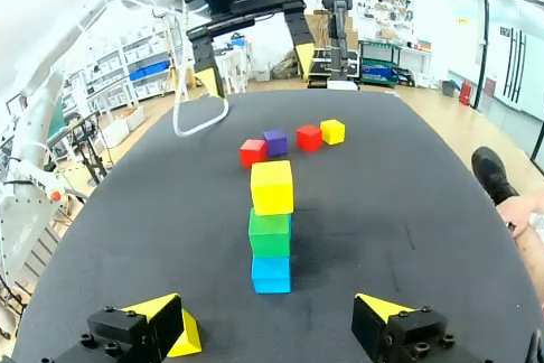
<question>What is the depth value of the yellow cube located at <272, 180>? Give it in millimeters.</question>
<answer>168 mm</answer>
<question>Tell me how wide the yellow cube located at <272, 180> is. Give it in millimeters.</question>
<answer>29 mm</answer>
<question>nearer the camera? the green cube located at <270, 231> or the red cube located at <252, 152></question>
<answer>the green cube</answer>
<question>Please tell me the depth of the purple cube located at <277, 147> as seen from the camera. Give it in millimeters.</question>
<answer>348 mm</answer>
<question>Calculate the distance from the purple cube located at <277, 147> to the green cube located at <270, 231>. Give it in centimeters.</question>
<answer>20.8 cm</answer>
